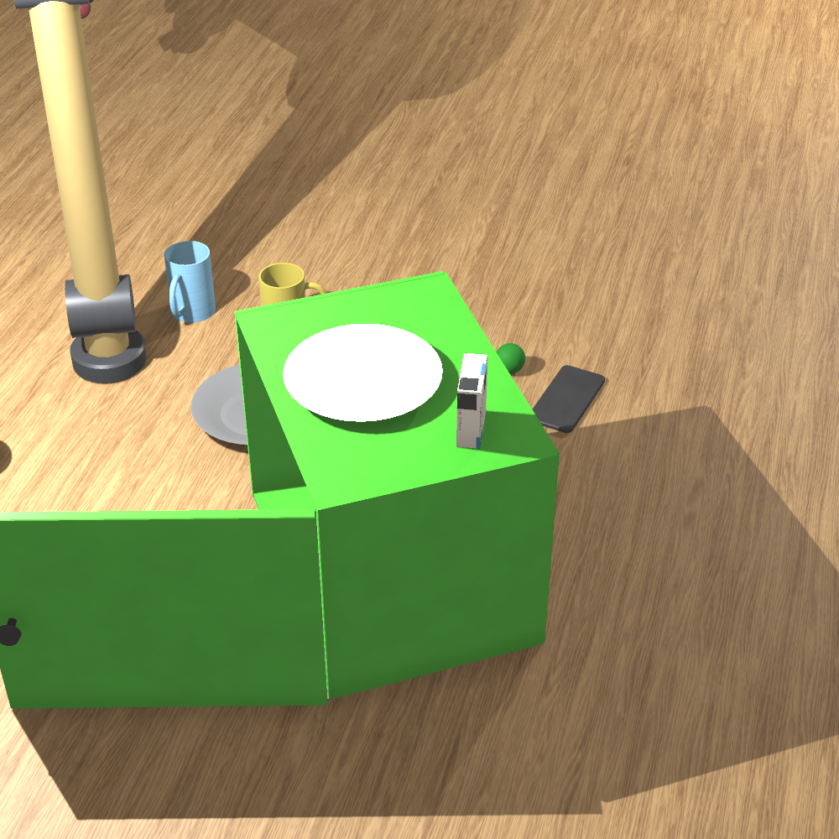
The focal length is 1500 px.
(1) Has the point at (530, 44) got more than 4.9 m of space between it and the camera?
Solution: no
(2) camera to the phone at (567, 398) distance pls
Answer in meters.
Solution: 2.28 m
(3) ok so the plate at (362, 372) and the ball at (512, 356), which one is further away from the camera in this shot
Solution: the ball
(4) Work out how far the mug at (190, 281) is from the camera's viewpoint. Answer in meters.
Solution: 2.40 m
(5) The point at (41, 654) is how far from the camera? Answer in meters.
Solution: 1.77 m
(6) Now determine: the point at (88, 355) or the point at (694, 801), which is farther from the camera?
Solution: the point at (88, 355)
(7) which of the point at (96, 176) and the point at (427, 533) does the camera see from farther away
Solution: the point at (96, 176)
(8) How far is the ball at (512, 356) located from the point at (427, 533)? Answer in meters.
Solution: 0.65 m
